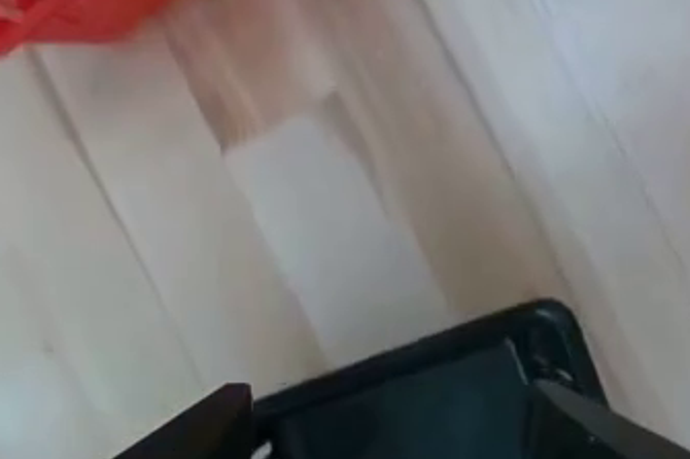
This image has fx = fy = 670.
**Question:** Determine whether the gripper is lined up with the black basket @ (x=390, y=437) to a tolerance of 4 centimeters.
**Answer:** no

